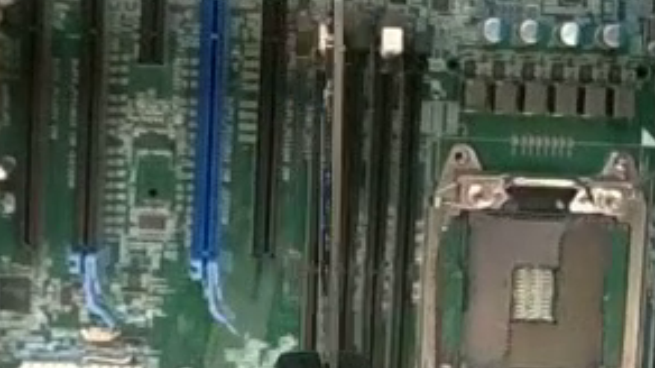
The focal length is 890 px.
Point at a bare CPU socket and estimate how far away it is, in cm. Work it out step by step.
Pixel: (532, 288)
Edges: (423, 277), (643, 290)
Span in pixels = sqrt((643 - 423)^2 + (290 - 277)^2) = 220 px
Actual span ≈ 7.8 cm
Depth = focal length * actual span / span in pixels = 890 * 7.8 / 220 = 31.6 cm
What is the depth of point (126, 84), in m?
0.308
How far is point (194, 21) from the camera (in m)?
0.307
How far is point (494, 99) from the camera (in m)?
0.303
